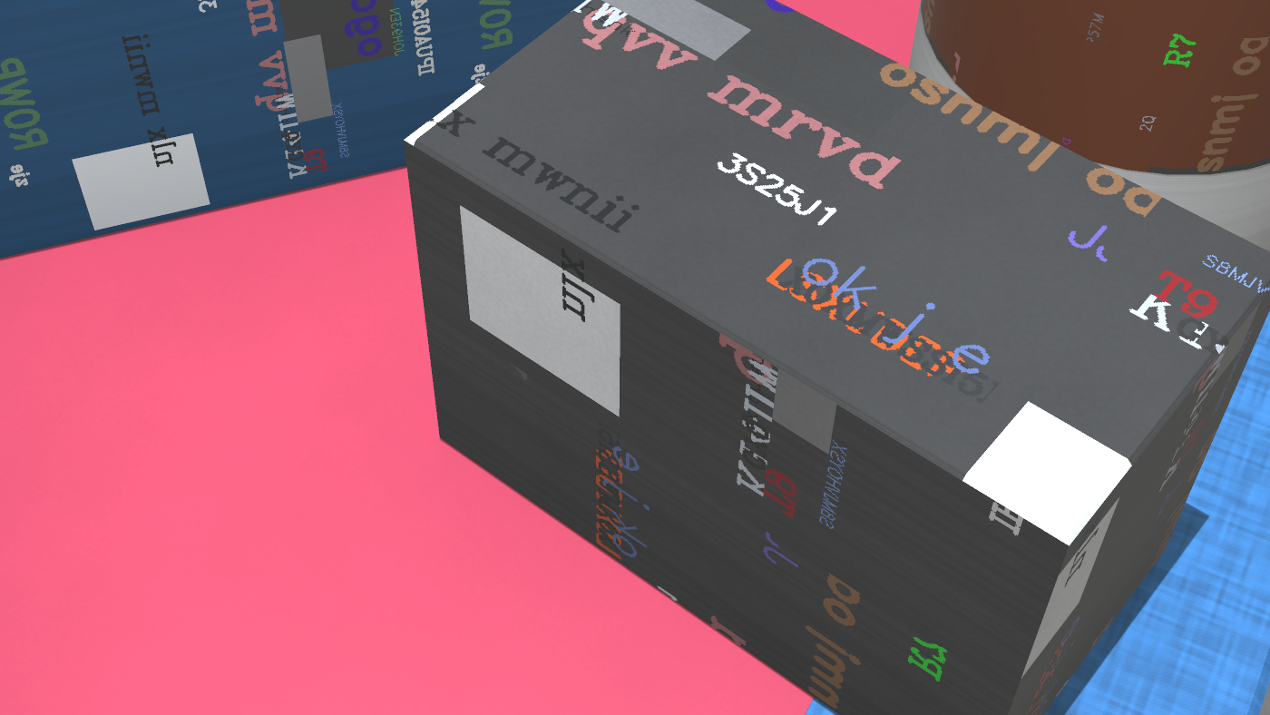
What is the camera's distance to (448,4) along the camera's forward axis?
13.89 inches

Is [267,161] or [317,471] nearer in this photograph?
[317,471]

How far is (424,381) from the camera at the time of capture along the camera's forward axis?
34.5 centimetres

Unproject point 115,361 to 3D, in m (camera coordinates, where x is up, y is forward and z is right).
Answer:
(-0.001, 0.347, -0.102)

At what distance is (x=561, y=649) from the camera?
307 millimetres

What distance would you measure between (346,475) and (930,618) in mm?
120

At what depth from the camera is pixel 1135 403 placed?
0.24m

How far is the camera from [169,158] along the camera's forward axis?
1.175 ft

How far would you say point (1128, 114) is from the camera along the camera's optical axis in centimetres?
31.8

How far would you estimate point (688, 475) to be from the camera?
282mm

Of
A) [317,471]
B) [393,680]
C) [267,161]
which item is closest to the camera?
[393,680]

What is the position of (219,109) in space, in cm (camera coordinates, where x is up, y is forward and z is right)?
(5.0, 35.3, -8.3)

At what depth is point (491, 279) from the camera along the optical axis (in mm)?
285

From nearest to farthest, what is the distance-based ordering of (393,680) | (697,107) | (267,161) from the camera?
(697,107) → (393,680) → (267,161)

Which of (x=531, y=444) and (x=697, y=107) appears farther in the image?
(x=531, y=444)

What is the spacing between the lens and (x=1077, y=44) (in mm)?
312

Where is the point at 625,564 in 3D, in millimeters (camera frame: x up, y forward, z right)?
(-37, 317, -2)

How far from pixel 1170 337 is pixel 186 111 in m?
0.20

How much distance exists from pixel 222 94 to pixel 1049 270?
17.4 cm

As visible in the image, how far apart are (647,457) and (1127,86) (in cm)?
11.0

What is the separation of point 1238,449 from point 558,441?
0.13 metres

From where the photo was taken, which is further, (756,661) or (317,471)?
(317,471)

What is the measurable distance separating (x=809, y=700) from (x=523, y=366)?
75mm
